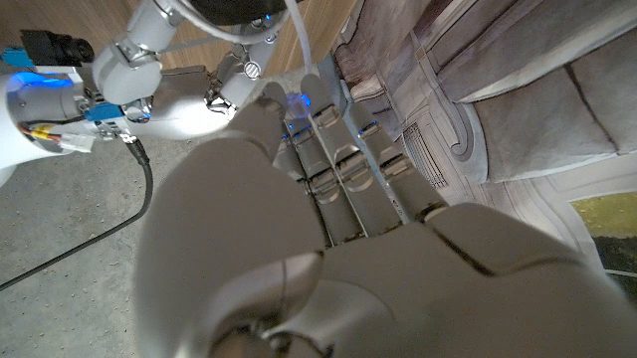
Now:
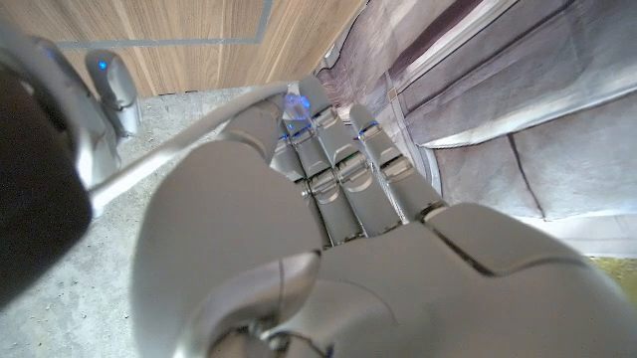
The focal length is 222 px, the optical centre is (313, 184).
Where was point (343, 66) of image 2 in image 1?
[362, 37]
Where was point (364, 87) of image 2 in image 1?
[388, 53]
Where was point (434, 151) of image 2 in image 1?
[474, 105]
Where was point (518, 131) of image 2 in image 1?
[577, 59]
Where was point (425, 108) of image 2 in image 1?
[459, 60]
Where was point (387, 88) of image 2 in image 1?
[414, 48]
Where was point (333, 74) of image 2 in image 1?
[352, 48]
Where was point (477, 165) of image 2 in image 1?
[527, 109]
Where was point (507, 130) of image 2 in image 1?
[563, 61]
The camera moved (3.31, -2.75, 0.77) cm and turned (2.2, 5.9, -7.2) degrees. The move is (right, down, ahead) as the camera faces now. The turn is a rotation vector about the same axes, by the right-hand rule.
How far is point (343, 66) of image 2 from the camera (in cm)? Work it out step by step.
Match in image 1: (362, 37)
Lens distortion: small, but non-square pixels can throw off triangulation
Estimated depth ≈ 74.4 cm
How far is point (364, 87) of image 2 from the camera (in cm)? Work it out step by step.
Match in image 1: (388, 53)
Lens distortion: small, but non-square pixels can throw off triangulation
Estimated depth ≈ 66.0 cm
